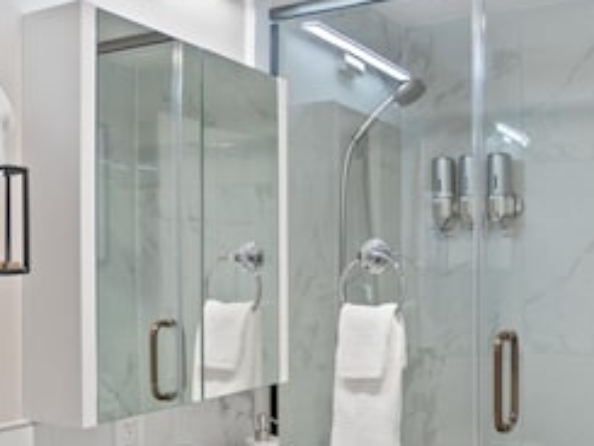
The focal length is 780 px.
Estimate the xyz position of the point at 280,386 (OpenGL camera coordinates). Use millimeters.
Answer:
(-45, -484, -2263)

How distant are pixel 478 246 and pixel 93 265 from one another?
996 mm

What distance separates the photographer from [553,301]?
1.98m

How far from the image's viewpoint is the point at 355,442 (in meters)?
2.07

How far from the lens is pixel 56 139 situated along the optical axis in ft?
5.20

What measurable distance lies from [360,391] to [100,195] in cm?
90

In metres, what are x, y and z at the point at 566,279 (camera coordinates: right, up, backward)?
(0.71, -0.15, -1.97)

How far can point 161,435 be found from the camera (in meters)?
1.90

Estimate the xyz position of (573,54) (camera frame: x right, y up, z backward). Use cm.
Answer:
(71, 43, -196)

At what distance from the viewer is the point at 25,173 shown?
1.35 metres

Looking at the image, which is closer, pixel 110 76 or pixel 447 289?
pixel 110 76

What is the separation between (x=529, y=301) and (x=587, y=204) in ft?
0.96

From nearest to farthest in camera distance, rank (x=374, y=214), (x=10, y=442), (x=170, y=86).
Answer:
(x=10, y=442)
(x=170, y=86)
(x=374, y=214)

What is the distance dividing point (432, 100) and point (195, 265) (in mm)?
780

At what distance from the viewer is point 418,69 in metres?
2.13

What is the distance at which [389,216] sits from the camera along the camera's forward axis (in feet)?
6.98

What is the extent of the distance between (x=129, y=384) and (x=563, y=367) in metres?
1.11

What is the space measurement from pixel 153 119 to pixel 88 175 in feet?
0.83

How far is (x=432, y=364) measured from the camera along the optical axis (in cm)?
207

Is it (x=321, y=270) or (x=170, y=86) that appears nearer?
(x=170, y=86)

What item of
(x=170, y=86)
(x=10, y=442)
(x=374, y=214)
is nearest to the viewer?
(x=10, y=442)

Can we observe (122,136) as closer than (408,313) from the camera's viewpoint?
Yes

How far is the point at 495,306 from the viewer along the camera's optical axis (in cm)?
202
